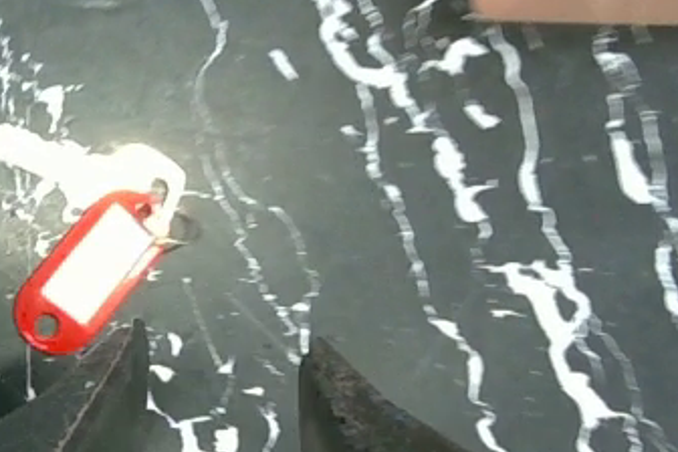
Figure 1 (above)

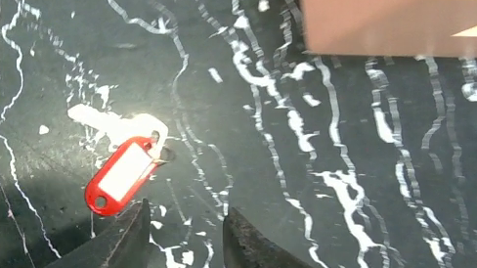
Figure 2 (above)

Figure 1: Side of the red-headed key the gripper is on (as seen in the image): right
